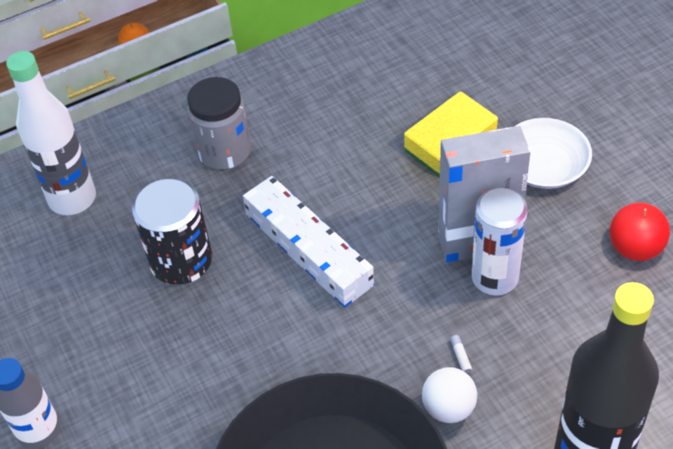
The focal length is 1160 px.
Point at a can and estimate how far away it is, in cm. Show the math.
Position in the image: (498, 240)
Endpoints: (474, 239), (522, 243)
Apparent span = sqrt((522 - 474)^2 + (243 - 239)^2) = 48 px
Physical span: about 5.1 cm
Distance from the camera = focal length * physical span / apparent span = 1160 * 5.1 / 48 = 123.2 cm
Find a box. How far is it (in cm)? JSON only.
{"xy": [473, 178], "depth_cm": 121.5}
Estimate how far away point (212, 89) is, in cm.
137.5
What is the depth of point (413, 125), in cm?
146.0
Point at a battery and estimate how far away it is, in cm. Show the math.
Position in the image: (460, 354)
Endpoints: (453, 335), (468, 373)
Apparent span = sqrt((468 - 453)^2 + (373 - 335)^2) = 41 px
Physical span: about 4.6 cm
Distance from the camera = focal length * physical span / apparent span = 1160 * 4.6 / 41 = 130.1 cm
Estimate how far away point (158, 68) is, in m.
2.796
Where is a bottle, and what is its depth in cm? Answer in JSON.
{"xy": [26, 406], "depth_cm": 114.9}
